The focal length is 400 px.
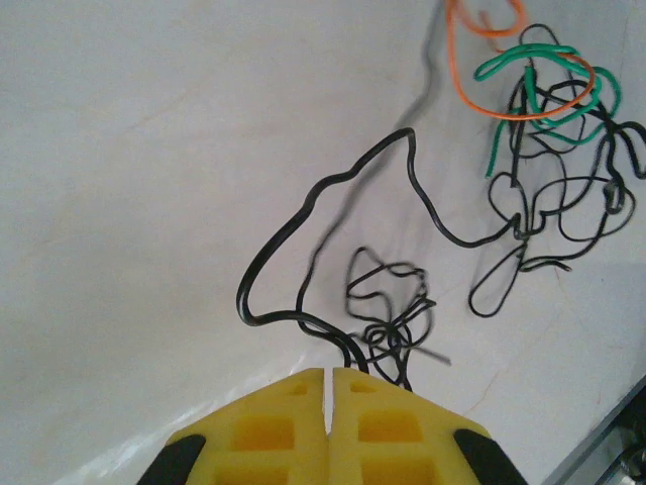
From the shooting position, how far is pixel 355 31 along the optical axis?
6.57 inches

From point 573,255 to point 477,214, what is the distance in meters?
0.10

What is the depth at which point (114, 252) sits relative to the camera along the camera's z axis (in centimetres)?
12.3

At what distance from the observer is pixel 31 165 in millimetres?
112

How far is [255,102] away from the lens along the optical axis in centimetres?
14.5

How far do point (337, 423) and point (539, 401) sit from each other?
22.5 centimetres

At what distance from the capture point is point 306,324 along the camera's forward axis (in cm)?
15.7

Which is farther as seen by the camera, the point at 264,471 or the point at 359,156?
the point at 359,156

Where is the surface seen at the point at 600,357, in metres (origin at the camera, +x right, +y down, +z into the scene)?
(0.193, 0.080, 0.274)

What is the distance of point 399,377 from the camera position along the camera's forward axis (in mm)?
181

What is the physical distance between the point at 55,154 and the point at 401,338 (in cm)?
15.0

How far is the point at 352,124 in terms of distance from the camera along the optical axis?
0.548 ft

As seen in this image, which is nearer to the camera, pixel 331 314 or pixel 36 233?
pixel 36 233

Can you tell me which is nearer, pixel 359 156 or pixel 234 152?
pixel 234 152

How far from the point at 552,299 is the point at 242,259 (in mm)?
199

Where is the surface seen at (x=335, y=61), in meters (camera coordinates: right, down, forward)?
(0.005, -0.074, 0.162)

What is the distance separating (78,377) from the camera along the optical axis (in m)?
0.12

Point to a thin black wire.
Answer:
(303, 217)
